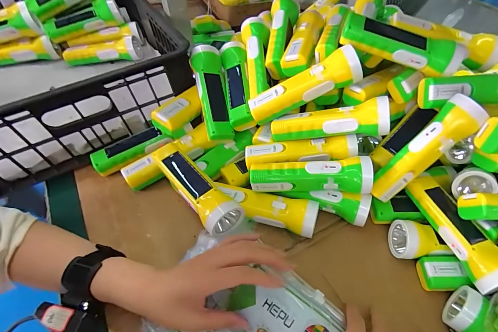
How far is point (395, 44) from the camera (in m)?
0.360
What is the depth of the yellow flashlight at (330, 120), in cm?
38.8
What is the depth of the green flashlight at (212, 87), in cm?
44.8
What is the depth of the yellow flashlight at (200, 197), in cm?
38.2
